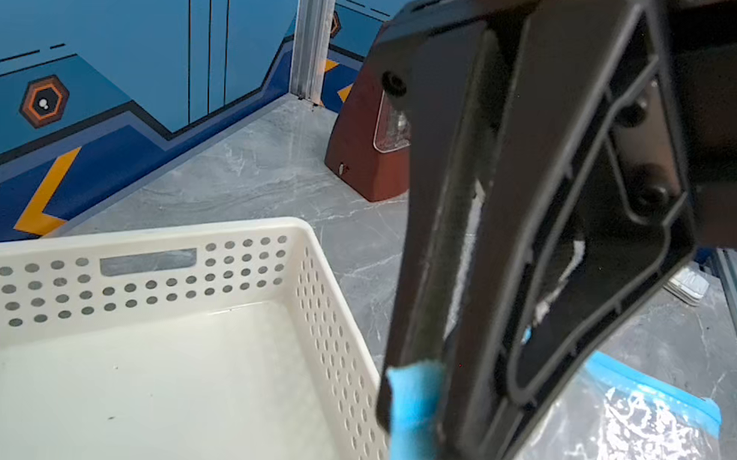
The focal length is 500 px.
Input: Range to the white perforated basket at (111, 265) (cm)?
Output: 43.7
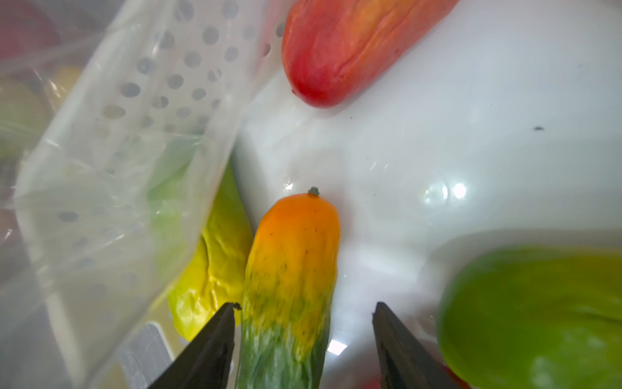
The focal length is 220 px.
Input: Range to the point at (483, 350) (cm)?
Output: 8.3
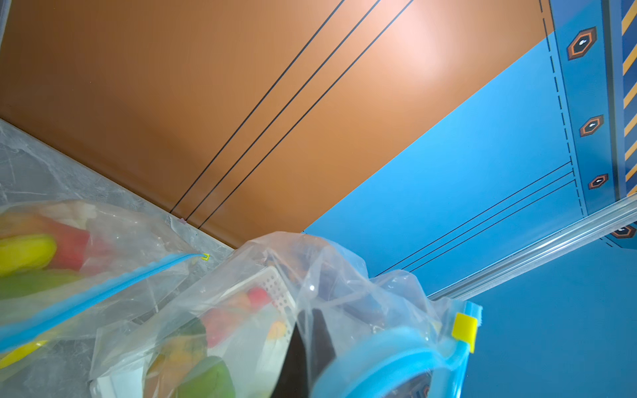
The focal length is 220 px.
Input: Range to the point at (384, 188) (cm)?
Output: 54.8
